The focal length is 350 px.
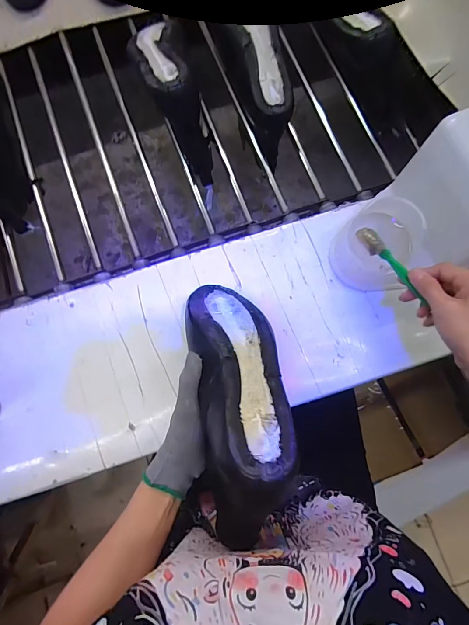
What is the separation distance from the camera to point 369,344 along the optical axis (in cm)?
44.5

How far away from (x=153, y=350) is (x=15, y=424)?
189 millimetres

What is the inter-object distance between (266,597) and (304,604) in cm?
2.1

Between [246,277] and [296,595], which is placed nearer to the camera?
[296,595]

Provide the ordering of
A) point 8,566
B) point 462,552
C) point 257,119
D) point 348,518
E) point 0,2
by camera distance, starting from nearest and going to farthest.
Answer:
point 348,518 < point 257,119 < point 0,2 < point 8,566 < point 462,552

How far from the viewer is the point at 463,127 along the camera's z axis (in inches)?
12.99

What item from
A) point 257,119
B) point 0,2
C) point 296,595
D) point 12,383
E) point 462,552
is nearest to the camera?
point 296,595

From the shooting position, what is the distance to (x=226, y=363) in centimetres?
32.9

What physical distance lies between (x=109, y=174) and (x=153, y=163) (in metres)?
0.208

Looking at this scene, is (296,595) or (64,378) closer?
(296,595)

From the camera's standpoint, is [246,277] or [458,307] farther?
[246,277]

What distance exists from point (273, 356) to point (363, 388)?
670 millimetres

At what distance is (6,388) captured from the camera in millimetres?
433

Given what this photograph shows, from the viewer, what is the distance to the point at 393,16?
455mm

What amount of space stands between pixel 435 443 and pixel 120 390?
76.8cm

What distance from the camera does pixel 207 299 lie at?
0.405m

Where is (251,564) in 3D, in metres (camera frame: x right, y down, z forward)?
(0.011, 0.162, 0.223)

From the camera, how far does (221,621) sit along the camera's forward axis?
18.4 centimetres

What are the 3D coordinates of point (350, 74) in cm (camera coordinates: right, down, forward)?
(17.5, -35.8, 52.4)

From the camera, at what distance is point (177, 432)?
0.350 meters

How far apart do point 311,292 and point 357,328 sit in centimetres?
7.5

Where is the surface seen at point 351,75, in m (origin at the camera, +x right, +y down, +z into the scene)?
(0.177, -0.357, 0.523)

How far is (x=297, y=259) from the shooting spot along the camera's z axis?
0.469 metres
